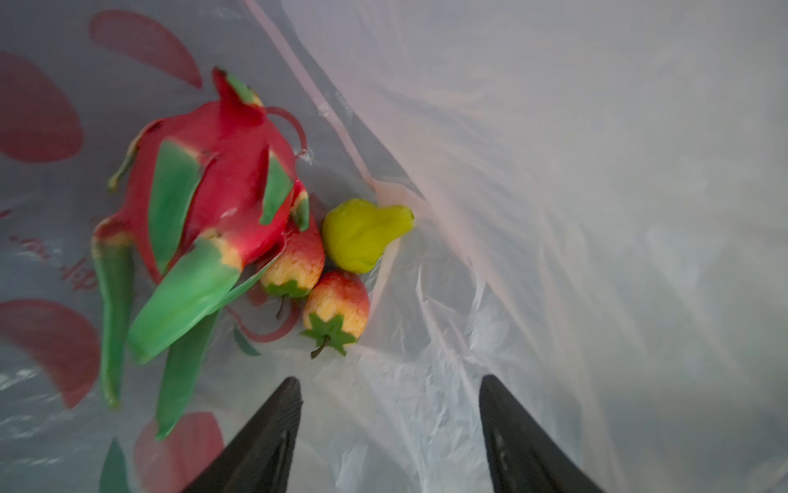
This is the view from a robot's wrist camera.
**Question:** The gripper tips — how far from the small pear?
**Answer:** 156mm.

